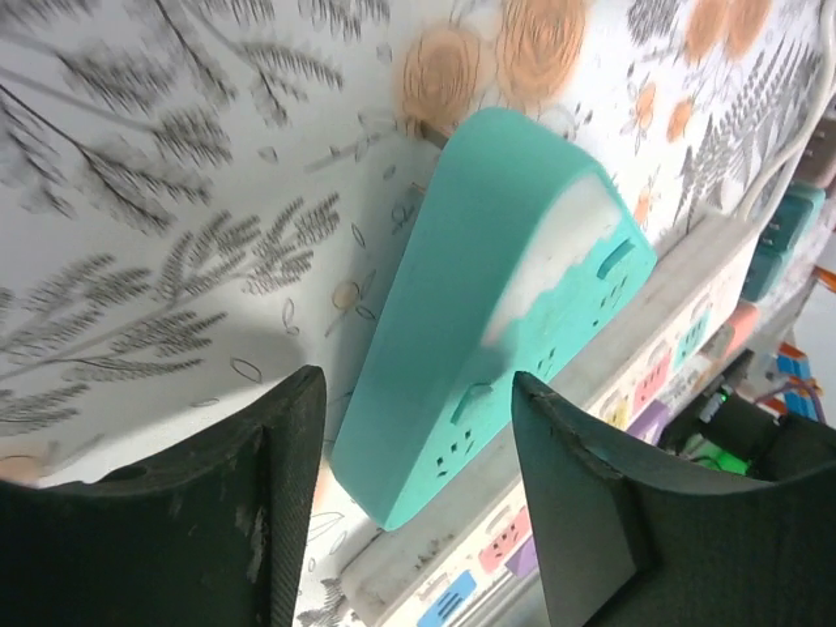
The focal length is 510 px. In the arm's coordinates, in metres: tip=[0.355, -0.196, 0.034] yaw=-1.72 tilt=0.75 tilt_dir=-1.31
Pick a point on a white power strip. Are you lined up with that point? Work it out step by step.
White power strip: at (396, 581)
Going straight down, the gripper lands at: (417, 379)
Error right in the image ~ -0.006 m
Error up in the image ~ -0.115 m
Image right, in the arm's axes = (cos(yaw), sin(yaw)) = (cos(-1.72), sin(-1.72)) = (-0.149, -0.989)
Image up, in the arm's axes = (-sin(yaw), cos(yaw)) = (0.989, -0.149)
Move = error right * image right + error up * image up = -0.006 * (-0.149, -0.989) + (-0.115) * (0.989, -0.149) = (-0.113, 0.023) m
New position = tip + move = (0.355, -0.196) + (-0.113, 0.023) = (0.242, -0.173) m
Distance to move = sqrt((-0.113)**2 + 0.023**2) = 0.115 m
Lined up (within 0.02 m)? 0.115 >= 0.02, so no
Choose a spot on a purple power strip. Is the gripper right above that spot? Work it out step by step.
Purple power strip: at (520, 564)
Going straight down, the gripper lands at: (417, 379)
Error right in the image ~ 0.082 m
Error up in the image ~ -0.197 m
Image right, in the arm's axes = (cos(yaw), sin(yaw)) = (cos(-1.72), sin(-1.72)) = (-0.149, -0.989)
Image up, in the arm's axes = (-sin(yaw), cos(yaw)) = (0.989, -0.149)
Move = error right * image right + error up * image up = 0.082 * (-0.149, -0.989) + (-0.197) * (0.989, -0.149) = (-0.207, -0.052) m
New position = tip + move = (0.355, -0.196) + (-0.207, -0.052) = (0.148, -0.248) m
Distance to move = sqrt((-0.207)**2 + (-0.052)**2) = 0.213 m
Lined up (within 0.02 m)? 0.213 >= 0.02, so no
